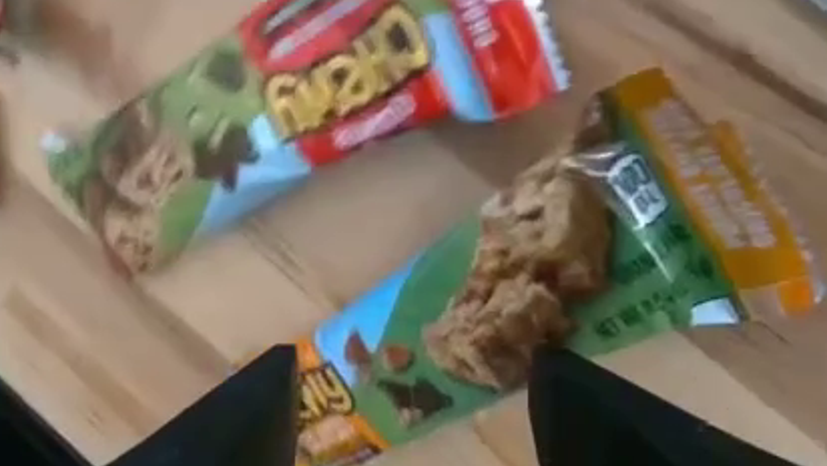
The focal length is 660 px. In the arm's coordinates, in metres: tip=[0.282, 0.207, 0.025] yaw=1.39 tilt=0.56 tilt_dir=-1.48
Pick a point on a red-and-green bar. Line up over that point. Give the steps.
Red-and-green bar: at (306, 85)
Where the gripper would land: (454, 326)
Offset right in the picture: about -0.032 m
Offset up in the picture: about 0.040 m
Picture right, in the arm's axes = (cos(yaw), sin(yaw)) = (cos(1.39), sin(1.39)) = (0.180, 0.984)
Picture up, in the arm's axes = (-sin(yaw), cos(yaw)) = (-0.984, 0.180)
Move = offset right * picture right + offset up * picture up = -0.032 * (0.180, 0.984) + 0.040 * (-0.984, 0.180) = (-0.045, -0.024) m
Target = tip + move = (0.282, 0.207) + (-0.045, -0.024) = (0.237, 0.183) m
Distance to move = sqrt((-0.045)^2 + (-0.024)^2) = 0.051 m
Lined up to begin with (within 0.02 m)? 0.051 >= 0.02, so no
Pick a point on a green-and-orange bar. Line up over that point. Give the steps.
Green-and-orange bar: at (565, 276)
Where the gripper would land: (454, 326)
Offset right in the picture: about 0.018 m
Offset up in the picture: about 0.014 m
Picture right, in the arm's axes = (cos(yaw), sin(yaw)) = (cos(1.39), sin(1.39)) = (0.180, 0.984)
Picture up, in the arm's axes = (-sin(yaw), cos(yaw)) = (-0.984, 0.180)
Move = offset right * picture right + offset up * picture up = 0.018 * (0.180, 0.984) + 0.014 * (-0.984, 0.180) = (-0.011, 0.020) m
Target = tip + move = (0.282, 0.207) + (-0.011, 0.020) = (0.271, 0.227) m
Distance to move = sqrt((-0.011)^2 + 0.020^2) = 0.023 m
Lined up to begin with (within 0.02 m)? 0.023 >= 0.02, so no
